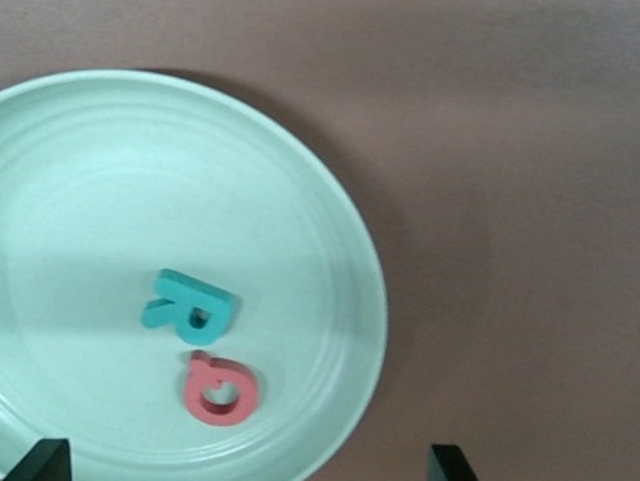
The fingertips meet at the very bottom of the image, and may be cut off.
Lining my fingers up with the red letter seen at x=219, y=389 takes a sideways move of 2.1 cm to the left.
